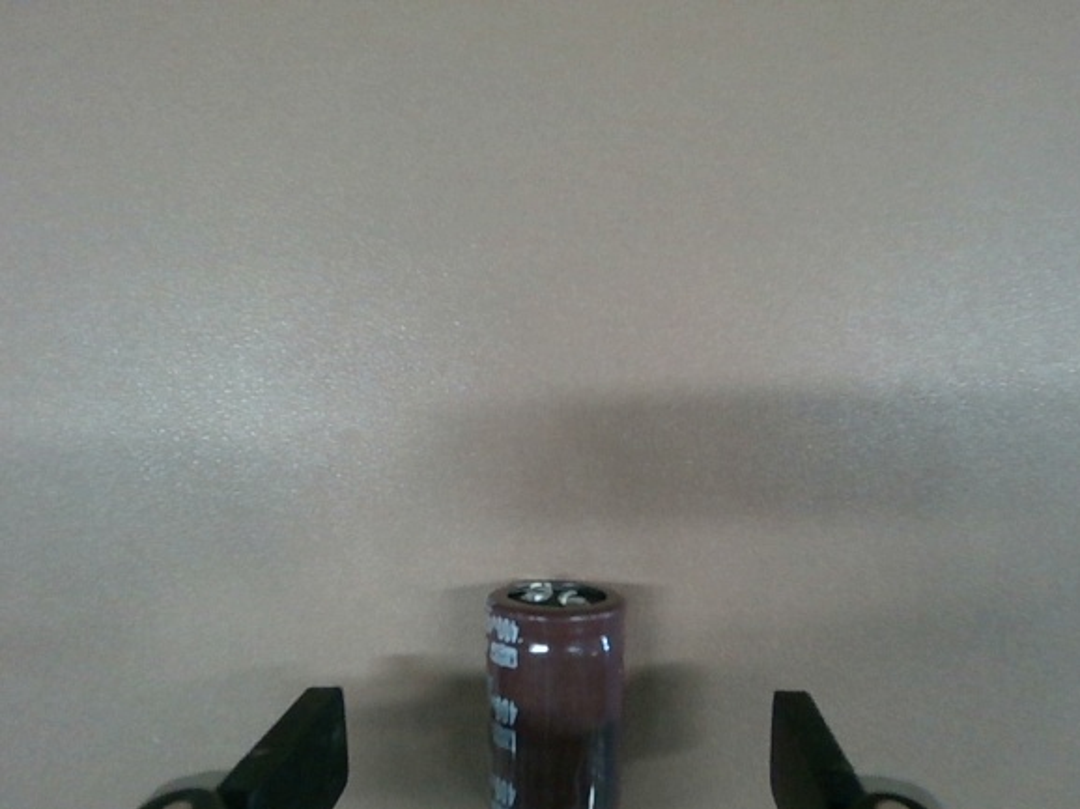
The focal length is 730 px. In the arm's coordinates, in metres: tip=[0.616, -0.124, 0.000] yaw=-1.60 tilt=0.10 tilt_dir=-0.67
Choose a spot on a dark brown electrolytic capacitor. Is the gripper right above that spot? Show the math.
Dark brown electrolytic capacitor: at (554, 746)
Going straight down, the gripper lands at: (558, 730)
Offset right in the image ≈ 0.000 m
Offset up in the image ≈ 0.005 m (as if seen from straight overhead; perspective puts the point's pixel below the landing spot)
Image right, in the arm's axes = (cos(yaw), sin(yaw)) = (cos(-1.60), sin(-1.60)) = (-0.029, -1.000)
Image up, in the arm's axes = (-sin(yaw), cos(yaw)) = (1.000, -0.029)
Move = offset right × image right + offset up × image up = 0.000 × (-0.029, -1.000) + 0.005 × (1.000, -0.029) = (0.005, 0.000) m
Goal = tip + move = (0.616, -0.124) + (0.005, 0.000) = (0.621, -0.124) m
Length of the move = √(0.005² + 0.000²) = 0.005 m
Lined up (within 0.02 m)? 0.005 < 0.02, so yes
